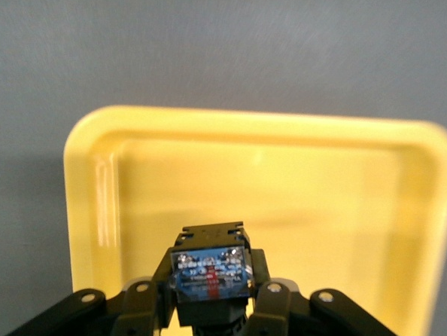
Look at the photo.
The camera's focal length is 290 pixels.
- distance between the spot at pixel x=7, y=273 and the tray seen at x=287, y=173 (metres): 0.234
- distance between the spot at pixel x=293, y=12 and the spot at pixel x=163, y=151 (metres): 0.134
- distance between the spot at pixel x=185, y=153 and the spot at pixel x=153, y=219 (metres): 0.057
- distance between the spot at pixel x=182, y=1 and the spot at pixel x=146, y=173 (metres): 0.121
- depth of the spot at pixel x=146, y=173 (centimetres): 21.6
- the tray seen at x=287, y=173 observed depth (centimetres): 22.1
